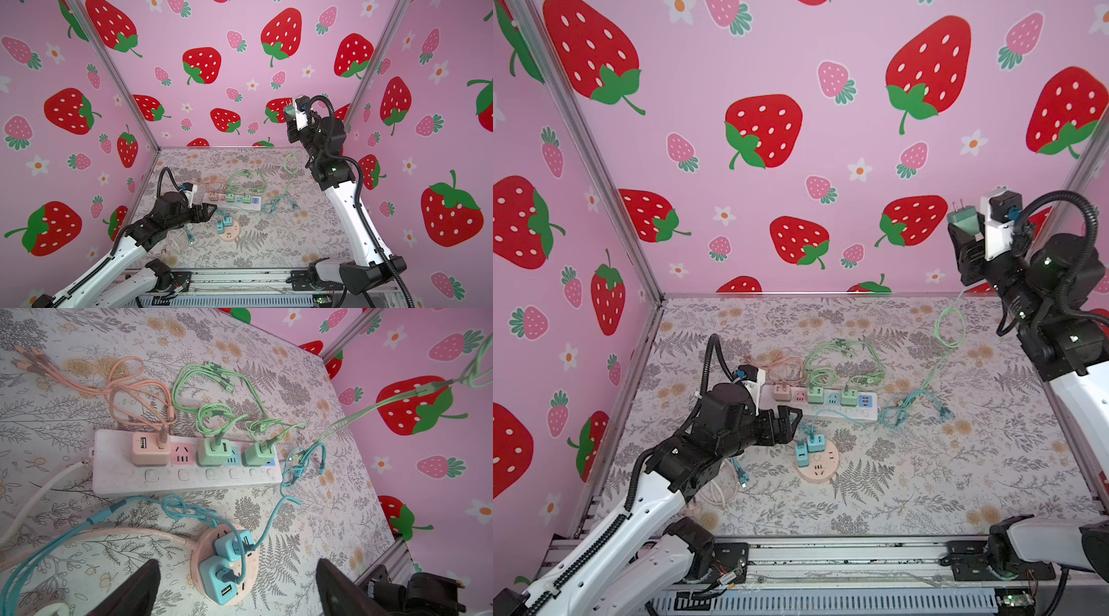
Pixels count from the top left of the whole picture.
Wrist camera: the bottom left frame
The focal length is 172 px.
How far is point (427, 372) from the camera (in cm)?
52.7
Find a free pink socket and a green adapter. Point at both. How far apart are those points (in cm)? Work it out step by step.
Free pink socket: at (182, 453), depth ≈ 26.0 cm
Green adapter: at (213, 453), depth ≈ 23.6 cm
Difference in the image plane ≈ 5.1 cm
Depth difference = 26.0 − 23.6 = 2.4 cm
Straight-line distance = √(difference in the image plane² + depth difference²) = √(5.1² + 2.4²) = 5.6 cm
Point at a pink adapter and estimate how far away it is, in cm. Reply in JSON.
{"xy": [150, 452], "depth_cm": 19.4}
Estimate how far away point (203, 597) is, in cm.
24.6
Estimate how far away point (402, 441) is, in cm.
58.5
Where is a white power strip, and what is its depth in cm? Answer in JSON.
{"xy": [187, 479], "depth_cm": 25.2}
